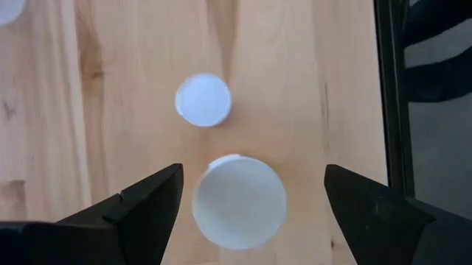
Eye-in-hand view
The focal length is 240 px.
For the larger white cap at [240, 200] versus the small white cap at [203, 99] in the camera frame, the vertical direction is down.
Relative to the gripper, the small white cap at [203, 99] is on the left.
